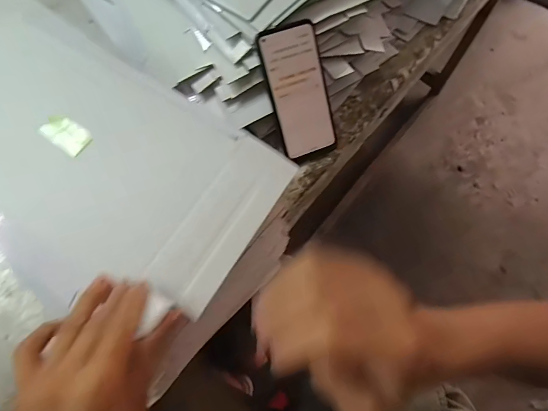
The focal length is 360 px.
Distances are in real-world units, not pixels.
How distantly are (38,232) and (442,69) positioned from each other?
130.0cm

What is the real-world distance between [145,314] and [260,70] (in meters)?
0.31

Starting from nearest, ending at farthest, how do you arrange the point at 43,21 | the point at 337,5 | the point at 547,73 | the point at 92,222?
the point at 92,222, the point at 43,21, the point at 337,5, the point at 547,73

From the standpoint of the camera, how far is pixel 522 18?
146.1 cm

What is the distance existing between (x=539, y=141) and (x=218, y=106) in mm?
1310

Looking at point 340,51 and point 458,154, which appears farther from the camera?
point 458,154

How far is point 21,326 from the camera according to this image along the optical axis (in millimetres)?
402

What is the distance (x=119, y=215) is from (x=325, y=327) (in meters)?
0.26

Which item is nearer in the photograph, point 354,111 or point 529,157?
point 354,111

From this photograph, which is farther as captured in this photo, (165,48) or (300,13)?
(165,48)

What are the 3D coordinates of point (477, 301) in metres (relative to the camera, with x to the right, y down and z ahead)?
(0.646, 0.305, 1.149)

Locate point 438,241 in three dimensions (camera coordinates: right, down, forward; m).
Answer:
(0.549, 0.121, 1.208)

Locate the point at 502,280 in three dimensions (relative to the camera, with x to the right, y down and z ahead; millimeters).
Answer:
(712, 234, 1131)

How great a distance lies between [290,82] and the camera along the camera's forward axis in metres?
0.44

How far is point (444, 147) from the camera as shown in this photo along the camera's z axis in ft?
4.19

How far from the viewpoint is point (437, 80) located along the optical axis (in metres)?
1.26

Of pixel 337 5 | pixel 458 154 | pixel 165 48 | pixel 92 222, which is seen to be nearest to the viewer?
pixel 92 222

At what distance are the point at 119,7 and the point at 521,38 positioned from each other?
1584mm

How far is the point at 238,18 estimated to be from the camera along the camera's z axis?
42.8cm

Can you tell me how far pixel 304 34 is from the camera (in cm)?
42.9

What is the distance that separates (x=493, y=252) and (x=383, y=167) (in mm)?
442

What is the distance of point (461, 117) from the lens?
1.39 m

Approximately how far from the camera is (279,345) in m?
0.20
